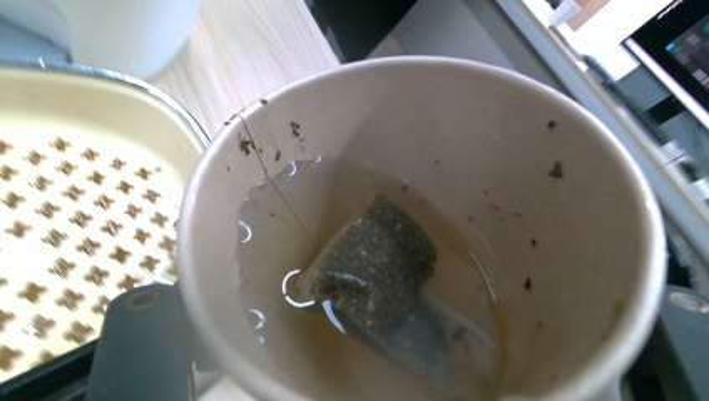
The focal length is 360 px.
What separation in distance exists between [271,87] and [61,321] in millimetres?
339

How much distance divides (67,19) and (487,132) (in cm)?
28.6

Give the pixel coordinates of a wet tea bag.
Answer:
(385, 283)

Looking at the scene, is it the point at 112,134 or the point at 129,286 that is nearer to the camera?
the point at 129,286

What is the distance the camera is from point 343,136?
0.405ft

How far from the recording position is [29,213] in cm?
13.6

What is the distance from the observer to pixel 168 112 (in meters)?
0.17

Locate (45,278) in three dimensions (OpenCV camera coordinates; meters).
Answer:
(-0.110, 0.028, 0.129)

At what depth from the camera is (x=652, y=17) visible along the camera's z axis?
4.225ft

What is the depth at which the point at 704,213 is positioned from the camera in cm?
105.6

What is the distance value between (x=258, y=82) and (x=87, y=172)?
28.0 cm

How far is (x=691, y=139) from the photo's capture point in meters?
1.26

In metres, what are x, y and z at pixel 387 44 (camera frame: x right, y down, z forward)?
(0.168, -0.784, 1.825)

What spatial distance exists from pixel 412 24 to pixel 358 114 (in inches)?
70.39

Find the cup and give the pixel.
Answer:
(418, 233)

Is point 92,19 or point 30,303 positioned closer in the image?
point 30,303

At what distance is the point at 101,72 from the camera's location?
15.5cm

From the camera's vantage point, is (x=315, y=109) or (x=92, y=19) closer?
(x=315, y=109)

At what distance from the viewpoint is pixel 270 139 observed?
0.352ft
